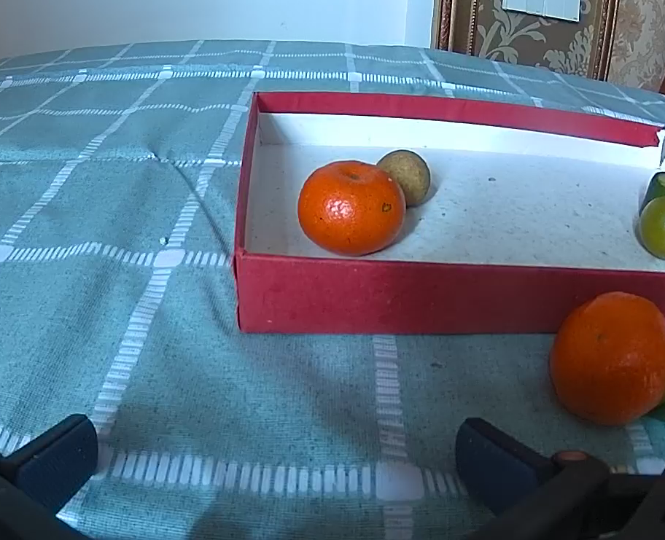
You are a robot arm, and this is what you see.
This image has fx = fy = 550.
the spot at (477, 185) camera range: 302 millimetres
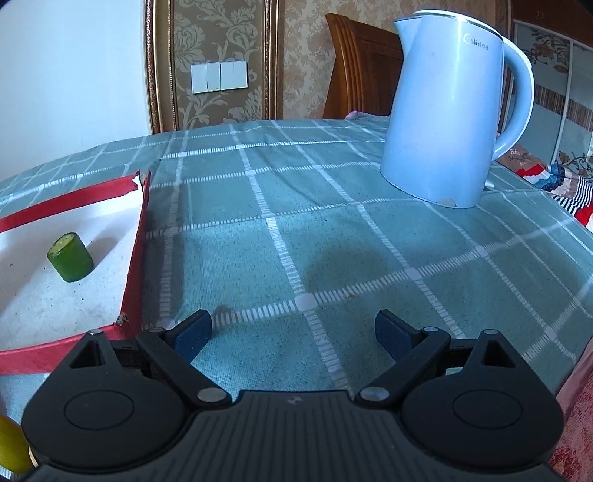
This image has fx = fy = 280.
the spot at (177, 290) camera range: 175 millimetres
